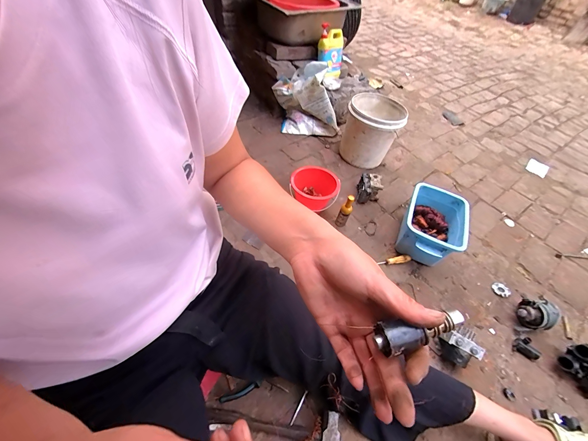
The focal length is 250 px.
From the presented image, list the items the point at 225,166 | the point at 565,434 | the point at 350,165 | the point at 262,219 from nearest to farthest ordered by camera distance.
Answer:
the point at 262,219 → the point at 225,166 → the point at 565,434 → the point at 350,165

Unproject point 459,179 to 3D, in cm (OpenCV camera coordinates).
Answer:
(84.7, -21.0, 130.2)

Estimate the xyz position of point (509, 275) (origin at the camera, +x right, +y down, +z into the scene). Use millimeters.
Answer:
(796, 203, 937)

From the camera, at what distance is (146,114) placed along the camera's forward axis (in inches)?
7.73

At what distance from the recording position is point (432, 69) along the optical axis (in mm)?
2268

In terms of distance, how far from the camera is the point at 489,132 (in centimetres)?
166.3

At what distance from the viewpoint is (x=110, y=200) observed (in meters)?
0.199

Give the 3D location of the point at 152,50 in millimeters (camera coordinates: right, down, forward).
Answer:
(-102, -122, 183)

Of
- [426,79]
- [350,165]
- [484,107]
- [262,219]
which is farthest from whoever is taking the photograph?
[426,79]

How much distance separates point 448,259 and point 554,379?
42.1cm

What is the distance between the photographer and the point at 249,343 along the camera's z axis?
0.453 meters

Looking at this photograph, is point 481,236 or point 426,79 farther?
point 426,79

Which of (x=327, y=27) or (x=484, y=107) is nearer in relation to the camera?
(x=327, y=27)

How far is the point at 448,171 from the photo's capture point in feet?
4.362

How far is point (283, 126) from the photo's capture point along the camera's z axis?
139.6cm

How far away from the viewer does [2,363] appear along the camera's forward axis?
0.810 ft

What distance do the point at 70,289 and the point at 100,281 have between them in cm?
2.3

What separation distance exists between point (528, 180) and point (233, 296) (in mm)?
1695

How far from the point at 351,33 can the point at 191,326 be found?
1982 mm

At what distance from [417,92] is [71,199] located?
2.259 m

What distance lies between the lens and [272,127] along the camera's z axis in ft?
4.625

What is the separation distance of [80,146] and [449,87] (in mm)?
2545
